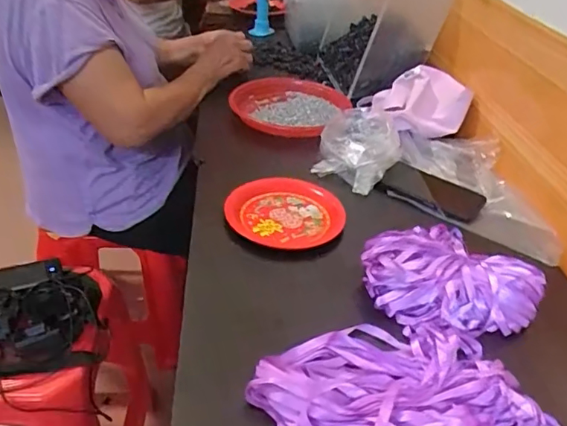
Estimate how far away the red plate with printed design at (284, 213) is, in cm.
75.1
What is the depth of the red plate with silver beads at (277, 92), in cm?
104.2
